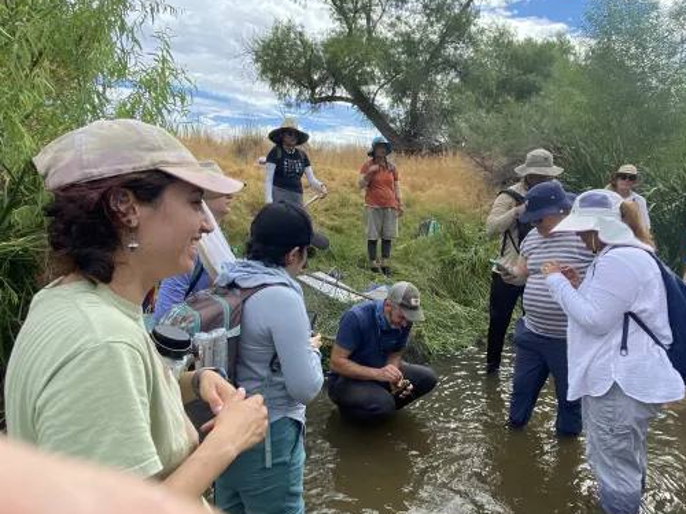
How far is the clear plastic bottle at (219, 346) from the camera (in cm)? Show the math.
Edge pixels: (220, 327), (222, 370)
True size ≈ 16.0 cm
Size in the image = √((222 - 220)² + (370 - 327)²) = 43 px
Focal length ≈ 550 px
Depth = focal length · true size / size in the image = 550 · 16.0 / 43 = 204.7 cm
